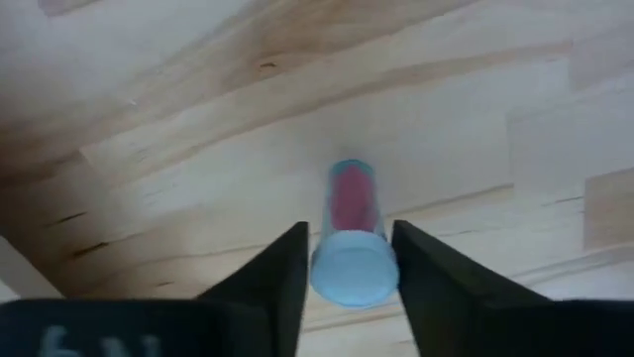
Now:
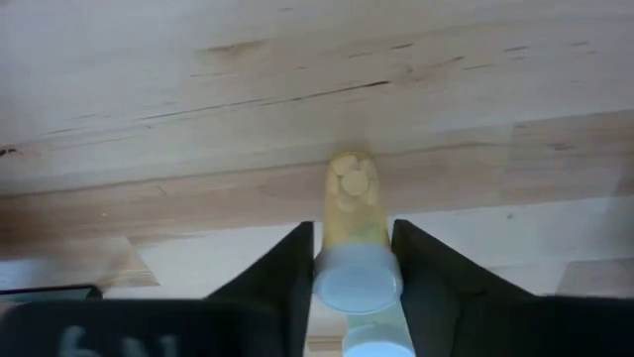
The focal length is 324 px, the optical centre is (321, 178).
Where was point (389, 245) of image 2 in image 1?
on the gripper
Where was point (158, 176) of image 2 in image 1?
out of view
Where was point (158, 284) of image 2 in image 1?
out of view
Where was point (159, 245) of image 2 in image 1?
out of view
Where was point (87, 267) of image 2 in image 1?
out of view
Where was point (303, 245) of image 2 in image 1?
on the gripper
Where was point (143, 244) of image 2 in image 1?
out of view
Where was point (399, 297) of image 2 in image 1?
on the gripper
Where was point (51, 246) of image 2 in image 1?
out of view
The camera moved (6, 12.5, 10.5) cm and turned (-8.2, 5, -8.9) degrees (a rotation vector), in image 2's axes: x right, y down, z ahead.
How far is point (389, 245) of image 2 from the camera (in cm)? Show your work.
Match in image 1: it moves with the camera, so can't triangulate
Depth by eye ≈ 10.0 cm
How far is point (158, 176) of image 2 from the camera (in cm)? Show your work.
Match in image 1: out of view, so can't triangulate
Depth by eye ≈ 15.2 cm
